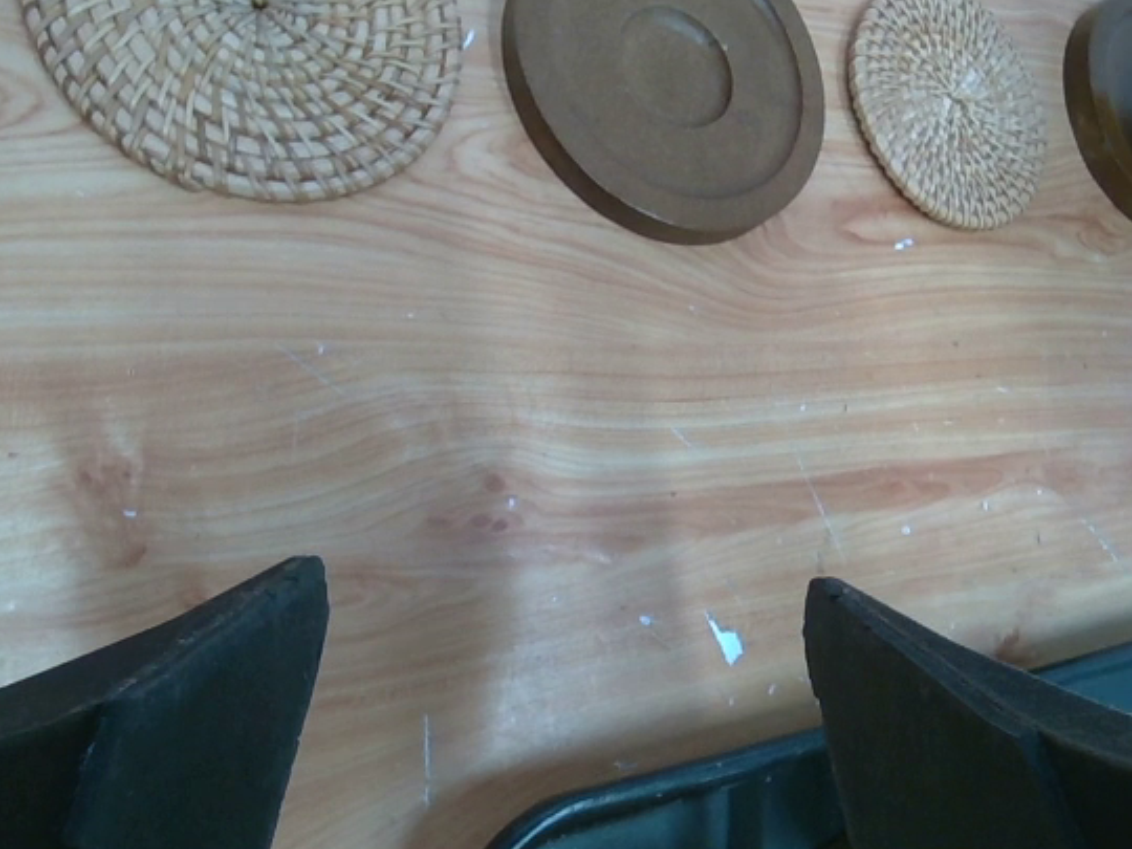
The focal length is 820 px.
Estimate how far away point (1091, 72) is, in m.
0.33
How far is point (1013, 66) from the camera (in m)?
0.32
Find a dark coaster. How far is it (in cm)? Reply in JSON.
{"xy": [665, 93], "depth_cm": 25.3}
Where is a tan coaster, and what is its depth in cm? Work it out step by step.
Location: (260, 70)
Opposite edges: (59, 89), (453, 89)
Span in pixels = 453 - 59 = 394 px
Real span: about 9.6 cm
Depth = focal length * real span / span in pixels = 820 * 9.6 / 394 = 20.0 cm
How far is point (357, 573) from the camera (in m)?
0.20
